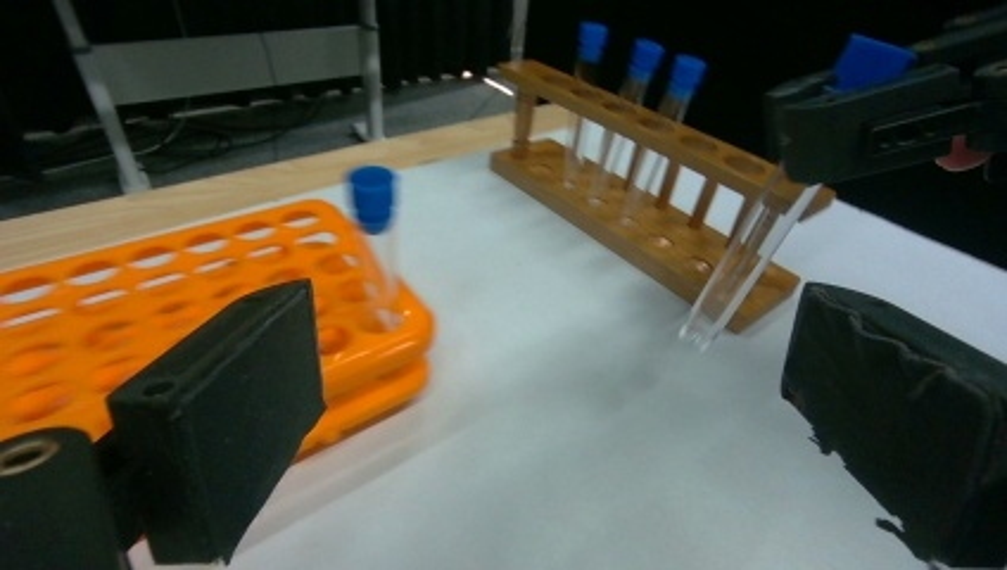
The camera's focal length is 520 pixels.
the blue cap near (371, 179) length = 0.022 meters.
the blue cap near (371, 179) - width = 0.013 meters.
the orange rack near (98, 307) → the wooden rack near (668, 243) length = 0.309 meters.
